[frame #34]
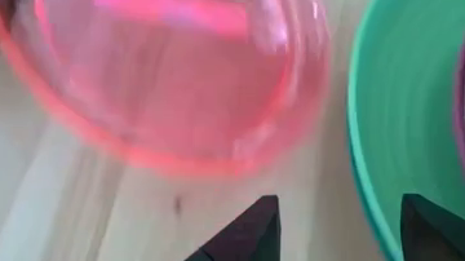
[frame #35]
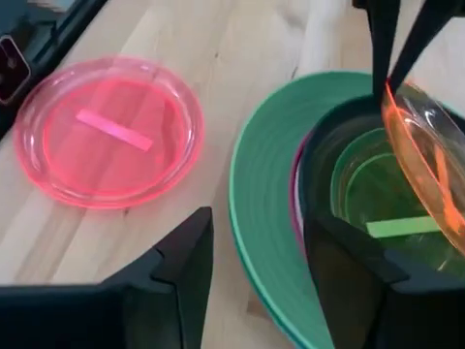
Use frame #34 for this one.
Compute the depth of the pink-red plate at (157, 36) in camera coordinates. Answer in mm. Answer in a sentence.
As far as I can tell, the pink-red plate at (157, 36) is 249 mm from the camera.
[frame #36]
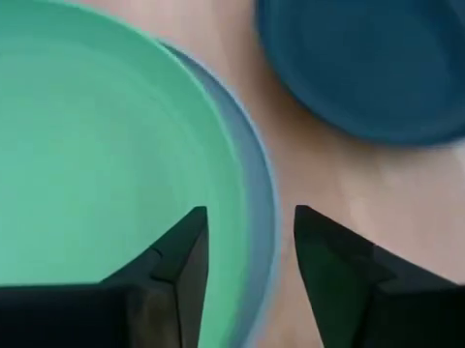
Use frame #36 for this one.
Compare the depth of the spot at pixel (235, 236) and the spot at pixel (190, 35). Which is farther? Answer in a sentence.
Looking at the spot at pixel (235, 236) and the spot at pixel (190, 35), the one further back is the spot at pixel (190, 35).
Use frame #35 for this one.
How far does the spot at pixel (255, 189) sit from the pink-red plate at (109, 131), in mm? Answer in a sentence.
The actual distance between the pink-red plate at (109, 131) and the spot at pixel (255, 189) is close to 146 mm.
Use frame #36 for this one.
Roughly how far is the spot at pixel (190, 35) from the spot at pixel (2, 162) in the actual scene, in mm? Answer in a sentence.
The Euclidean distance from the spot at pixel (190, 35) to the spot at pixel (2, 162) measures 156 mm.
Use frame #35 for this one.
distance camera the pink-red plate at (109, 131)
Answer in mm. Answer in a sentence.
Measured from the camera, the pink-red plate at (109, 131) is 281 mm away.
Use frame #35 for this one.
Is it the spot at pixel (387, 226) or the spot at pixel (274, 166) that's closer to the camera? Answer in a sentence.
Looking at the spot at pixel (387, 226) and the spot at pixel (274, 166), the camera sits closer to the spot at pixel (387, 226).
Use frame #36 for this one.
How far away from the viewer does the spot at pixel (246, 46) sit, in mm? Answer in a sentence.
The spot at pixel (246, 46) appears at a camera distance of 238 mm.
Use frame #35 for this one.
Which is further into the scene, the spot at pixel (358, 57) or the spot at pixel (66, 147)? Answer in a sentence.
Of the spot at pixel (358, 57) and the spot at pixel (66, 147), the one sitting further away is the spot at pixel (358, 57).
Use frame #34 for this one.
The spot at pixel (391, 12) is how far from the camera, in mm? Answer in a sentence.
The distance between the camera and the spot at pixel (391, 12) comes out to 186 mm.
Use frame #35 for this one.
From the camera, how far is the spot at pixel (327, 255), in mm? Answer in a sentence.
Measured from the camera, the spot at pixel (327, 255) is 84 mm away.
